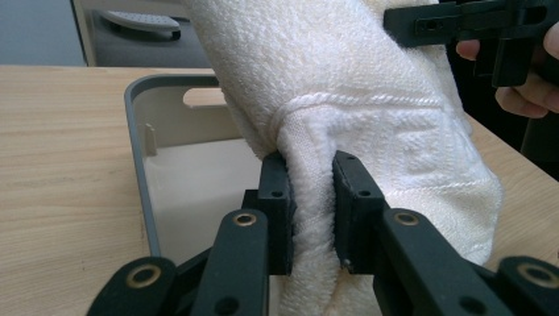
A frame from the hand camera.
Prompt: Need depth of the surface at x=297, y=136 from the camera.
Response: The distance between the lens and the surface at x=297, y=136 is 9.3 cm.

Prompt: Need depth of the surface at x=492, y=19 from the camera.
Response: The distance between the lens and the surface at x=492, y=19 is 15.3 cm.

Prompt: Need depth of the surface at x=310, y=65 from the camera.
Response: The distance between the lens and the surface at x=310, y=65 is 10.2 cm.

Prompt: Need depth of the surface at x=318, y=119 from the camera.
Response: The distance between the lens and the surface at x=318, y=119 is 9.6 cm.

